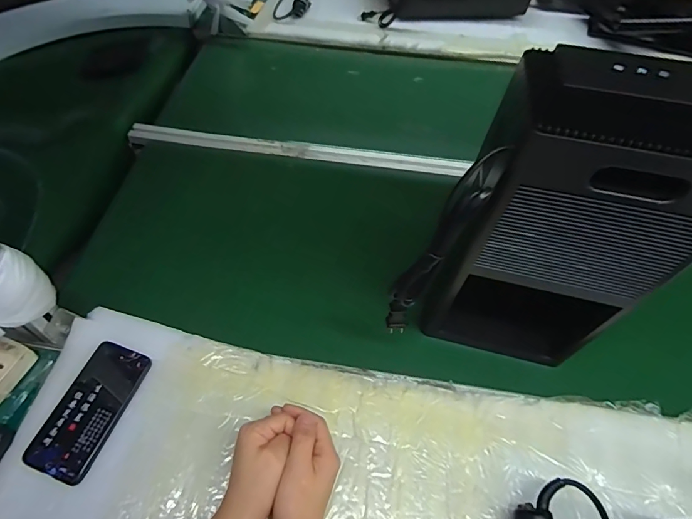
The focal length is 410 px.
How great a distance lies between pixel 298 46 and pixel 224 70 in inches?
8.06

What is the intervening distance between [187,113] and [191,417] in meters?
0.705

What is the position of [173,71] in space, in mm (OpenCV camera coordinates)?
(-427, -463, 975)

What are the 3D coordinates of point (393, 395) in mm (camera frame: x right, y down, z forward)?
(57, 172, 531)

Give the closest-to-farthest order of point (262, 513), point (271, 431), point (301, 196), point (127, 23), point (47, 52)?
point (262, 513) → point (271, 431) → point (301, 196) → point (47, 52) → point (127, 23)

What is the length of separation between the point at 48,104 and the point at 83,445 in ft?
2.721

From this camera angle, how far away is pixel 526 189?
0.378 m

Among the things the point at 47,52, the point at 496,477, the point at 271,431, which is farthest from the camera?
the point at 47,52

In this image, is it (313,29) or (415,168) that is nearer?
(415,168)

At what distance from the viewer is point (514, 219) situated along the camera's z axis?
406 millimetres

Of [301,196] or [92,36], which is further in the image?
[92,36]

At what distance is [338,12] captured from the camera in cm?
114.9

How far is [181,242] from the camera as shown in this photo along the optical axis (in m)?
0.719

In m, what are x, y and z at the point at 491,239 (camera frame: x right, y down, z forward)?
(0.144, -0.020, 0.431)

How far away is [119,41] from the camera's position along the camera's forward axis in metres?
1.030

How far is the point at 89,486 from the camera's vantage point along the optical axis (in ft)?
1.415

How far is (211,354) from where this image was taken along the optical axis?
53.2 centimetres

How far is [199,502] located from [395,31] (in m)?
1.136

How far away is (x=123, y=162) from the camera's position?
31.10 inches

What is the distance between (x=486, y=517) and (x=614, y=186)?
364mm

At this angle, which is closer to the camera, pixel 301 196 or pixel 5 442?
pixel 5 442

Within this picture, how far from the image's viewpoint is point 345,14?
3.778 ft

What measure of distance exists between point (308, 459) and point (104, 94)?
34.36 inches
